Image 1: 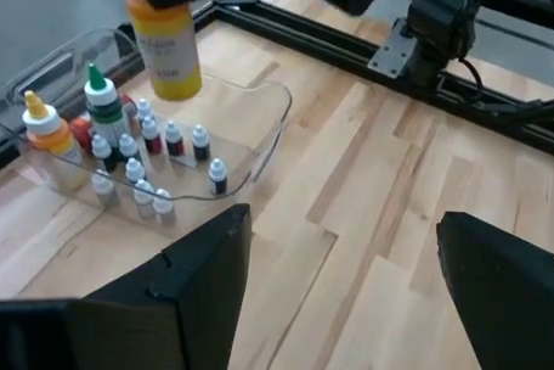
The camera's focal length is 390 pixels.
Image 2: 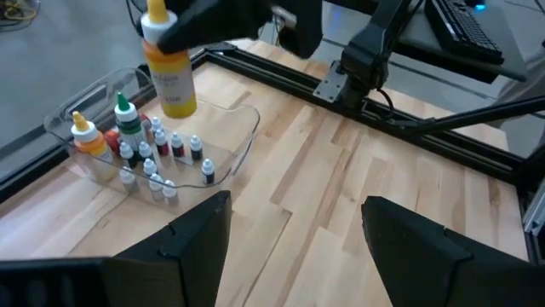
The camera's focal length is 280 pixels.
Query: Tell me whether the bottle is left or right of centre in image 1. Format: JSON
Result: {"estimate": "left"}
